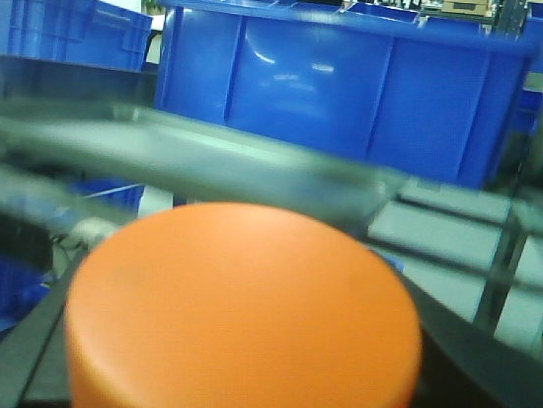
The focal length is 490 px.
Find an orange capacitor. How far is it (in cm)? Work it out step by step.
Position in the image: (242, 304)
Endpoints: (65, 305), (415, 305)
Size in pixels = 415 - 65 = 350 px
Real size ~ 5.4 cm
Distance from the camera = focal length * real size / size in pixels = 490 * 5.4 / 350 = 7.6 cm
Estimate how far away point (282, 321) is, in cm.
6.8
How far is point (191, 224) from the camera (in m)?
0.086
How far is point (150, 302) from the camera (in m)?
0.069
